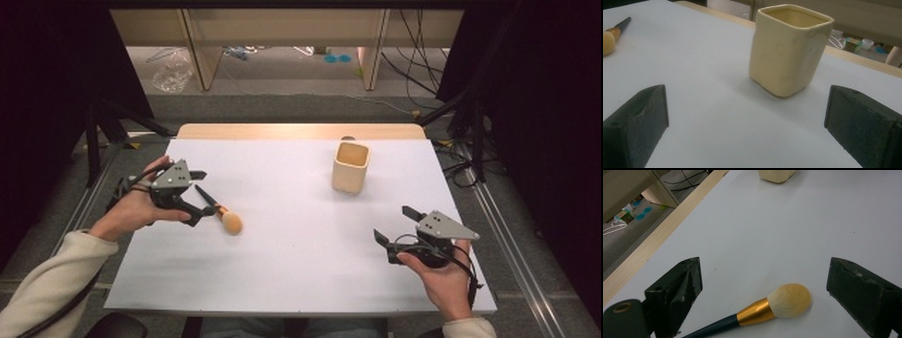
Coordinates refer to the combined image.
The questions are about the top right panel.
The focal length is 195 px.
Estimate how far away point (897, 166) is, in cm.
6.3
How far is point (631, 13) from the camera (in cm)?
52.2
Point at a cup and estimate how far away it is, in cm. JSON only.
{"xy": [790, 48], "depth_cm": 23.3}
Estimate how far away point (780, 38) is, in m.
0.236
